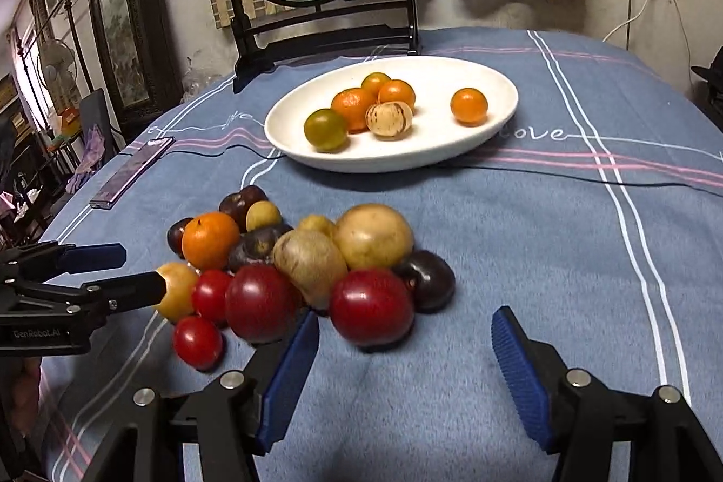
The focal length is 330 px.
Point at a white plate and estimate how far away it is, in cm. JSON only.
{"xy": [395, 154], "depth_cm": 22.1}
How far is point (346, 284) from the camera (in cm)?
14.5
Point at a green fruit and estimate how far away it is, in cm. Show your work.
Position in the image: (326, 130)
Edges: (304, 132), (347, 127)
Size in the image = √((347 - 304)² + (132 - 127)²) = 43 px
Actual size ≈ 3.7 cm
Distance = focal length × actual size / size in the image = 330 × 3.7 / 43 = 28.4 cm
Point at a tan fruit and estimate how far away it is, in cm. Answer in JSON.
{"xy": [263, 213], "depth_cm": 21.4}
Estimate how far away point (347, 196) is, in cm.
24.6
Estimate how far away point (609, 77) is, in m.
0.369
